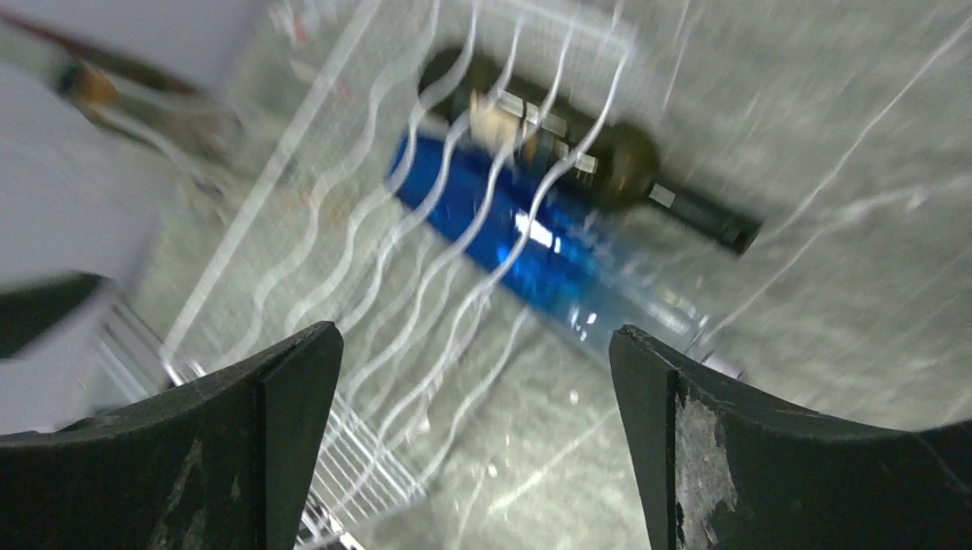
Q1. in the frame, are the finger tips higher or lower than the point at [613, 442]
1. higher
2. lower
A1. 1. higher

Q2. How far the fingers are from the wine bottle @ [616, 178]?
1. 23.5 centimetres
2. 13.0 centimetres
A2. 1. 23.5 centimetres

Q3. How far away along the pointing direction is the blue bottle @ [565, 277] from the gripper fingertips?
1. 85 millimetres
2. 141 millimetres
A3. 2. 141 millimetres

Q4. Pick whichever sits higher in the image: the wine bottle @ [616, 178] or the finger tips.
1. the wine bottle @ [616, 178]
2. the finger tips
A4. 1. the wine bottle @ [616, 178]

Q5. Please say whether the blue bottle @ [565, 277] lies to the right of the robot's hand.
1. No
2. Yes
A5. 2. Yes

